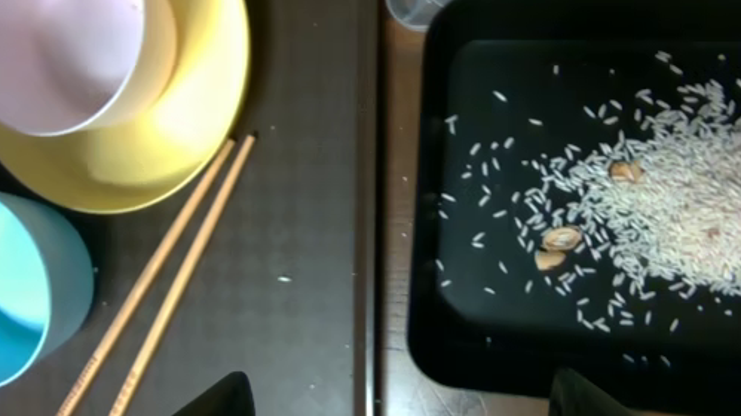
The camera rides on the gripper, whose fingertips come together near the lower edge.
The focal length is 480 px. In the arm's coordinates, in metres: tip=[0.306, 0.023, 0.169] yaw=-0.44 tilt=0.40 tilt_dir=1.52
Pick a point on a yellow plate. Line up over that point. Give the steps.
Yellow plate: pixel (104, 170)
Spot straight below the gripper: (444, 279)
Gap right in the picture ≈ -0.210 m
Gap up in the picture ≈ 0.063 m
Picture right, in the arm's axes = (cos(yaw), sin(yaw)) = (cos(-0.44), sin(-0.44)) = (0.905, -0.426)
Picture up, in the arm's axes = (-sin(yaw), cos(yaw)) = (0.426, 0.905)
Move = gap right × picture right + gap up × picture up = -0.210 × (0.905, -0.426) + 0.063 × (0.426, 0.905) = (-0.163, 0.146) m
Target = tip + move = (0.306, 0.023) + (-0.163, 0.146) = (0.143, 0.169) m
Length of the move = √((-0.163)² + 0.146²) = 0.219 m
Lined up before the move (within 0.02 m)? 0.219 ≥ 0.02, so no
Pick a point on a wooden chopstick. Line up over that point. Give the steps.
Wooden chopstick: pixel (186, 213)
Spot straight below the gripper: (444, 279)
Gap right in the picture ≈ -0.157 m
Gap up in the picture ≈ 0.037 m
Picture right, in the arm's axes = (cos(yaw), sin(yaw)) = (cos(-0.44), sin(-0.44)) = (0.905, -0.426)
Picture up, in the arm's axes = (-sin(yaw), cos(yaw)) = (0.426, 0.905)
Move = gap right × picture right + gap up × picture up = -0.157 × (0.905, -0.426) + 0.037 × (0.426, 0.905) = (-0.126, 0.100) m
Target = tip + move = (0.306, 0.023) + (-0.126, 0.100) = (0.180, 0.123) m
Length of the move = √((-0.126)² + 0.100²) = 0.161 m
Lined up before the move (within 0.02 m)? 0.161 ≥ 0.02, so no
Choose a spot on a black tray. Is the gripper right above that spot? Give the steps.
Black tray: pixel (493, 342)
Spot straight below the gripper: (444, 279)
Gap right in the picture ≈ 0.027 m
Gap up in the picture ≈ -0.035 m
Picture right, in the arm's axes = (cos(yaw), sin(yaw)) = (cos(-0.44), sin(-0.44)) = (0.905, -0.426)
Picture up, in the arm's axes = (-sin(yaw), cos(yaw)) = (0.426, 0.905)
Move = gap right × picture right + gap up × picture up = 0.027 × (0.905, -0.426) + (-0.035) × (0.426, 0.905) = (0.010, -0.043) m
Target = tip + move = (0.306, 0.023) + (0.010, -0.043) = (0.316, -0.020) m
Length of the move = √(0.010² + (-0.043)²) = 0.044 m
Lined up (within 0.02 m)? 0.044 ≥ 0.02, so no
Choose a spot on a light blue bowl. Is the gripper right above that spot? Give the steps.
Light blue bowl: pixel (5, 257)
Spot straight below the gripper: (444, 279)
Gap right in the picture ≈ -0.289 m
Gap up in the picture ≈ 0.006 m
Picture right, in the arm's axes = (cos(yaw), sin(yaw)) = (cos(-0.44), sin(-0.44)) = (0.905, -0.426)
Picture up, in the arm's axes = (-sin(yaw), cos(yaw)) = (0.426, 0.905)
Move = gap right × picture right + gap up × picture up = -0.289 × (0.905, -0.426) + 0.006 × (0.426, 0.905) = (-0.259, 0.129) m
Target = tip + move = (0.306, 0.023) + (-0.259, 0.129) = (0.047, 0.152) m
Length of the move = √((-0.259)² + 0.129²) = 0.289 m
Lined up (within 0.02 m)? 0.289 ≥ 0.02, so no
